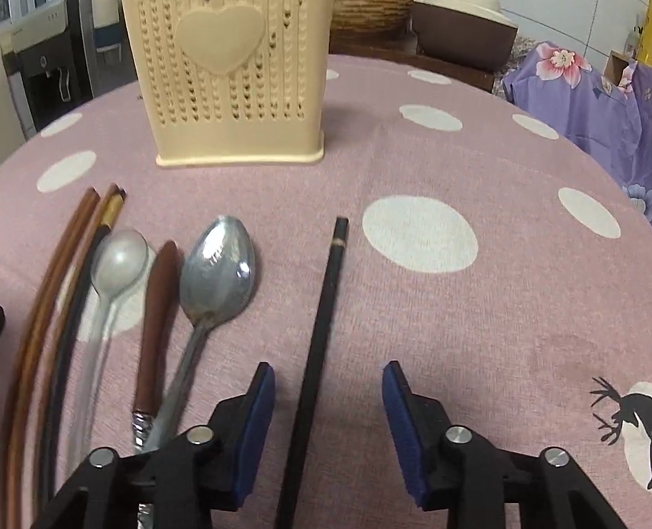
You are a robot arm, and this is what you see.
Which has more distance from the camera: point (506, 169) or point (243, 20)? Point (506, 169)
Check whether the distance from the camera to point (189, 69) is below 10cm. No
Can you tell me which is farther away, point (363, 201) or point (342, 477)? Point (363, 201)
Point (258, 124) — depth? 22.2cm
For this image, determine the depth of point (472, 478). 5.8cm
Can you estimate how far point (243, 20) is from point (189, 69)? 5.0cm
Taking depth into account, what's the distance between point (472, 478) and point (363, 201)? 18.0cm
